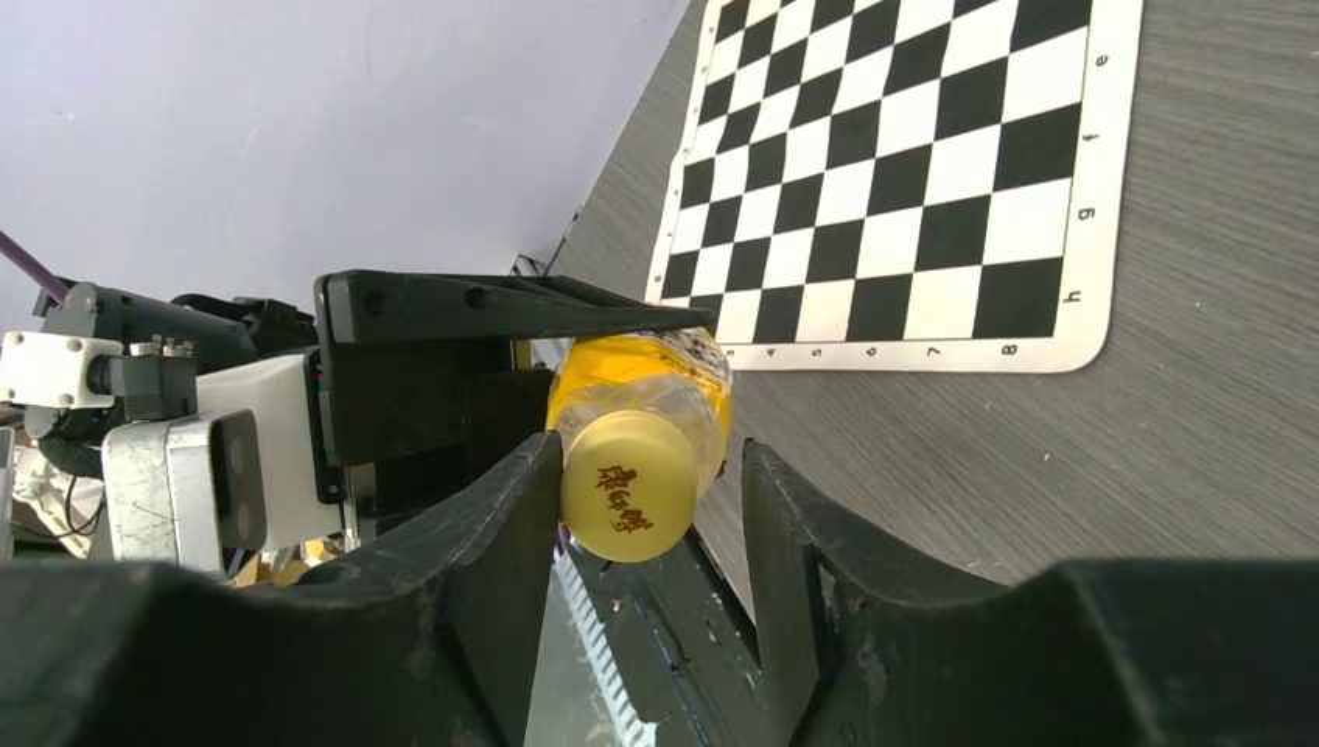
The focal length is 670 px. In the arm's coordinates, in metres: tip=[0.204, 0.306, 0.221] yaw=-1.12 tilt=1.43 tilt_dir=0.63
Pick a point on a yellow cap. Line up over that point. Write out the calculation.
Yellow cap: at (629, 466)
Spot straight below the gripper: (687, 462)
Gap right in the image: about 0.002 m
Gap up in the image: about -0.005 m
Image right, in the arm's axes = (cos(yaw), sin(yaw)) = (cos(-1.12), sin(-1.12)) = (0.436, -0.900)
Image up, in the arm's axes = (-sin(yaw), cos(yaw)) = (0.900, 0.436)
Move = gap right * image right + gap up * image up = 0.002 * (0.436, -0.900) + (-0.005) * (0.900, 0.436) = (-0.004, -0.004) m
New position = tip + move = (0.204, 0.306) + (-0.004, -0.004) = (0.200, 0.302) m
Length of the move = sqrt((-0.004)^2 + (-0.004)^2) = 0.006 m
Lined up to begin with (within 0.02 m)? 0.006 < 0.02, so yes
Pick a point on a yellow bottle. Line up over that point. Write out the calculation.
Yellow bottle: at (643, 385)
Spot straight below the gripper: (687, 462)
Gap right in the image: about -0.020 m
Gap up in the image: about 0.027 m
Image right, in the arm's axes = (cos(yaw), sin(yaw)) = (cos(-1.12), sin(-1.12)) = (0.436, -0.900)
Image up, in the arm's axes = (-sin(yaw), cos(yaw)) = (0.900, 0.436)
Move = gap right * image right + gap up * image up = -0.020 * (0.436, -0.900) + 0.027 * (0.900, 0.436) = (0.016, 0.030) m
New position = tip + move = (0.204, 0.306) + (0.016, 0.030) = (0.220, 0.336) m
Length of the move = sqrt(0.016^2 + 0.030^2) = 0.034 m
Lined up to begin with (within 0.02 m)? 0.034 >= 0.02, so no
